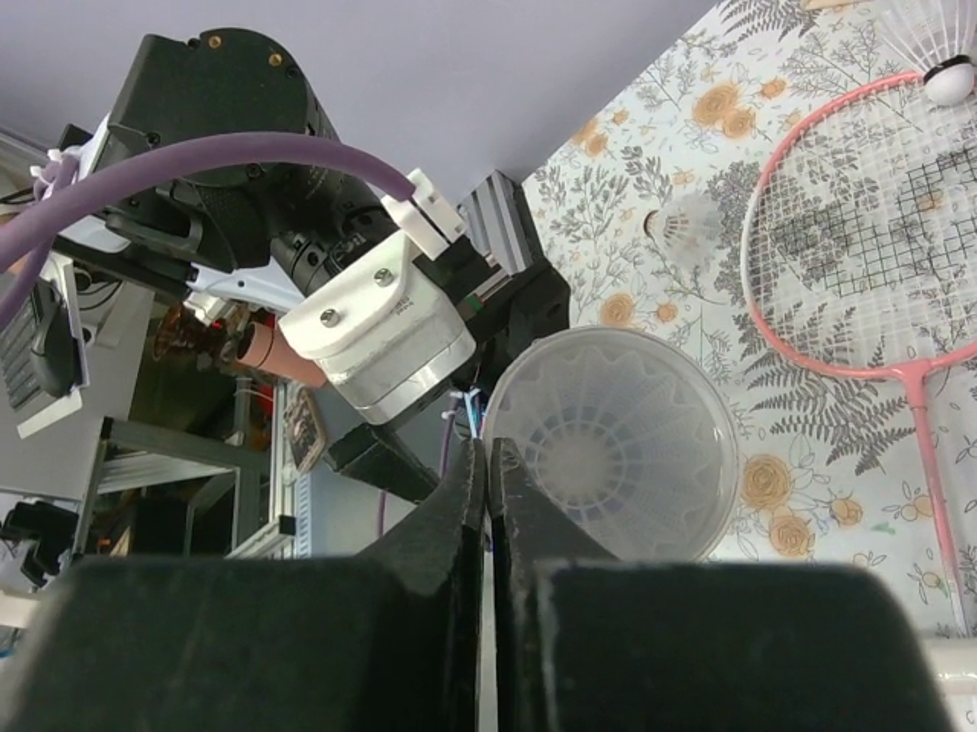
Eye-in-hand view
The photo places the white shuttlecock located at x=687, y=227 at a depth of 21.6 inches.
The racket located at x=860, y=263 has a depth from the camera of 16.9 inches.
The physical width of the white shuttlecock located at x=687, y=227 comes out to 2.3 inches.
